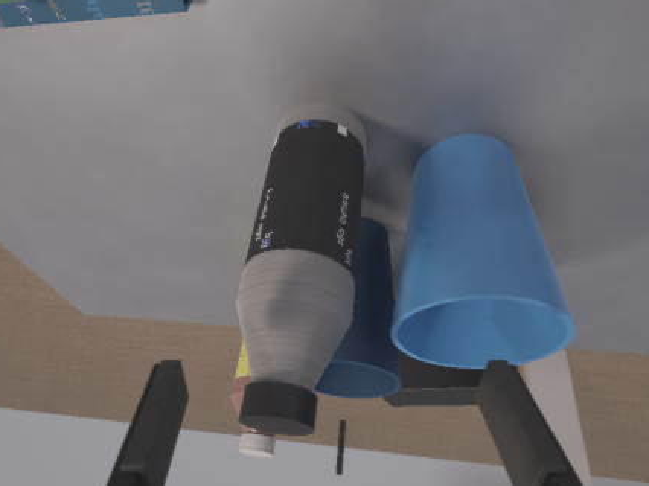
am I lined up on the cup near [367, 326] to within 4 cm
No
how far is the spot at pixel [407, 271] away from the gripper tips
8.6 cm
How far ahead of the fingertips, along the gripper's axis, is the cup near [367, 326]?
9.5 cm
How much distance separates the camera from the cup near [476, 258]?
17.8 cm
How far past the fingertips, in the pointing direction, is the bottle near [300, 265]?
5.0 cm
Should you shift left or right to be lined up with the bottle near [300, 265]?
Left
